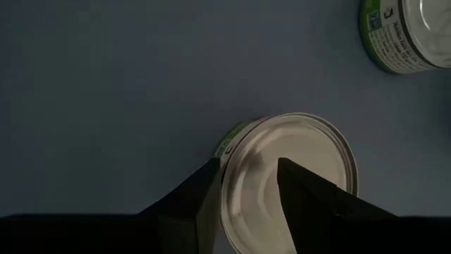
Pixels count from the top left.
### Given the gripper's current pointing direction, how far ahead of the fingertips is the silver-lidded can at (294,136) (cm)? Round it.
2 cm

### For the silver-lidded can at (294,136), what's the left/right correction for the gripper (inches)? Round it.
Right: 1 in

